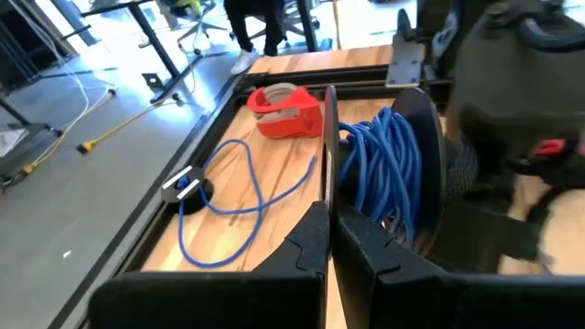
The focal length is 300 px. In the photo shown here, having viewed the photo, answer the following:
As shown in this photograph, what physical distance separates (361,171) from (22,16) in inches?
197.56

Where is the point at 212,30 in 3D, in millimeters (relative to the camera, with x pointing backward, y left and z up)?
(-3538, 943, 1587)

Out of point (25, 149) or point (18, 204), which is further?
point (25, 149)

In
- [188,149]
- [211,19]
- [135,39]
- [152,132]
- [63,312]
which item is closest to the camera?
[63,312]

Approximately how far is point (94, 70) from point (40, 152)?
61.53 inches

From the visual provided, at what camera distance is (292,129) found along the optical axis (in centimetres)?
46.9

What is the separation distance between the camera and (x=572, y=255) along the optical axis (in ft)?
0.876

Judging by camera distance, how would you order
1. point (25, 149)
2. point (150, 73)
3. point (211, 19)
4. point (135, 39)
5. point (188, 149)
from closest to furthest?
point (188, 149) → point (25, 149) → point (150, 73) → point (211, 19) → point (135, 39)

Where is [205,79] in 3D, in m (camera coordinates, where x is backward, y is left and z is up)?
(-2.936, 0.854, 0.836)

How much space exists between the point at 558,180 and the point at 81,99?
4.065 metres

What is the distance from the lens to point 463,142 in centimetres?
17.4

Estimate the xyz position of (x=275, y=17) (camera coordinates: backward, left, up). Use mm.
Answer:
(-2476, 141, 1226)

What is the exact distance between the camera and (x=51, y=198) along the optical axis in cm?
216.3

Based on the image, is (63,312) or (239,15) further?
(239,15)

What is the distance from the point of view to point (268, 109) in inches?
18.25

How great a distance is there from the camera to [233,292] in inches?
1.38

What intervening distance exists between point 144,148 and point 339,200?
2514 mm

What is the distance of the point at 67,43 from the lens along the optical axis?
395.0cm

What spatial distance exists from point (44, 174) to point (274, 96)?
278.5 cm

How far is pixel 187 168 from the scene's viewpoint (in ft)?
1.490

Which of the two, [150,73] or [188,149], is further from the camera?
[150,73]

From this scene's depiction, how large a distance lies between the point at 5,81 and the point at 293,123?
466.9 cm

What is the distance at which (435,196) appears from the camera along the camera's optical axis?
0.104 metres
